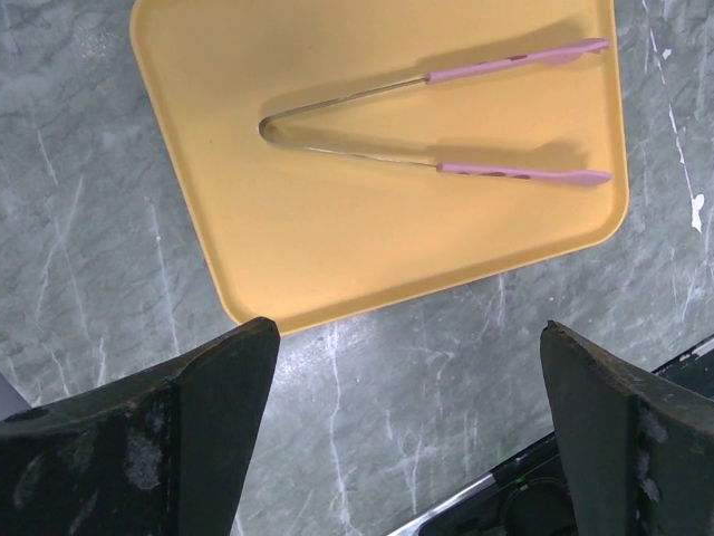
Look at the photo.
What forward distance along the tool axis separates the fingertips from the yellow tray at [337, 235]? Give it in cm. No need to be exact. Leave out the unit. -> 15
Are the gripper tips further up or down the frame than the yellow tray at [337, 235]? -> down
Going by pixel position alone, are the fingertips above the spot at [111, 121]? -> no
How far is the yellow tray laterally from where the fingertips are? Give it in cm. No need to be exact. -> left by 6
